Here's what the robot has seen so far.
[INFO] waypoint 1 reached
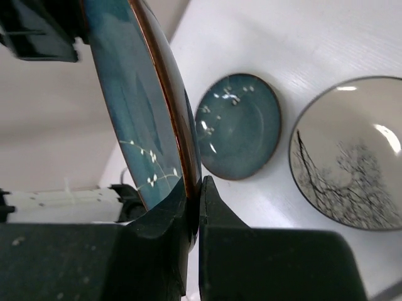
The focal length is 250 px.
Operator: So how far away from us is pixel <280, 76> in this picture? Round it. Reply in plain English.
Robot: Measured from the camera, pixel <280, 76> is 45 cm away.
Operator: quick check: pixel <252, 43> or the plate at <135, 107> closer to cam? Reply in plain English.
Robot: Of pixel <252, 43> and the plate at <135, 107>, the shallower in depth is the plate at <135, 107>.
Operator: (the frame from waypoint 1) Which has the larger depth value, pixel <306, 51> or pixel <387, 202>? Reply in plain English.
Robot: Between pixel <387, 202> and pixel <306, 51>, the one that lies farther from the camera is pixel <306, 51>.
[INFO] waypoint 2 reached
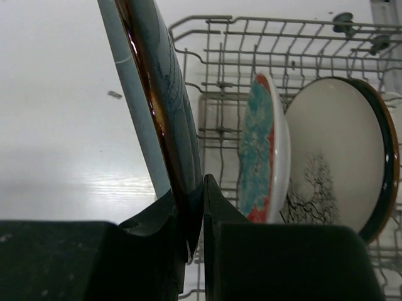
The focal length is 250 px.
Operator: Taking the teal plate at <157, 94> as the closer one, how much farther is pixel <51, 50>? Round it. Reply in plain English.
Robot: From the camera, pixel <51, 50> is more distant than the teal plate at <157, 94> by 42 cm.
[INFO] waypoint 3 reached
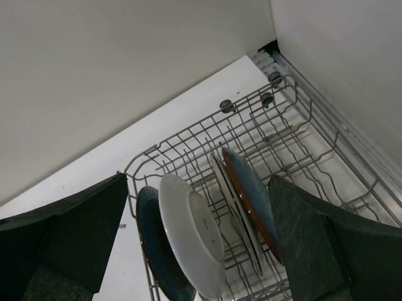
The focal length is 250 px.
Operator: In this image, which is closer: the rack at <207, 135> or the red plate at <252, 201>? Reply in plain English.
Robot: In the depth comparison of the rack at <207, 135> and the red plate at <252, 201>, the closer one is the red plate.
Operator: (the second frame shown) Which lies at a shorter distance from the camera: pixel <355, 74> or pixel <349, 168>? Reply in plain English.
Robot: Of pixel <355, 74> and pixel <349, 168>, the camera is closer to pixel <349, 168>.
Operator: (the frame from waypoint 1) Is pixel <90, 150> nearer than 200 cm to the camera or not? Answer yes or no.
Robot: Yes
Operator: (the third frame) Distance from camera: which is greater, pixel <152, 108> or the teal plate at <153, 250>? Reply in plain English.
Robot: Out of pixel <152, 108> and the teal plate at <153, 250>, the one further from the camera is pixel <152, 108>.
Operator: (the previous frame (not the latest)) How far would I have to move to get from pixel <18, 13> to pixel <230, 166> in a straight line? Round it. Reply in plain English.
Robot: Straight-line distance, pixel <18, 13> to pixel <230, 166>: 56 cm.
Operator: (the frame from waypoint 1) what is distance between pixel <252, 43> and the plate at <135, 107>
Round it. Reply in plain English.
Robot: The real-world distance between pixel <252, 43> and the plate at <135, 107> is approximately 38 cm.
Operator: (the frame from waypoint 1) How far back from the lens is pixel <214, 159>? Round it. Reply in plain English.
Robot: Measured from the camera, pixel <214, 159> is 53 cm away.
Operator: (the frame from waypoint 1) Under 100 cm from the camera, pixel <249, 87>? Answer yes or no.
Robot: Yes
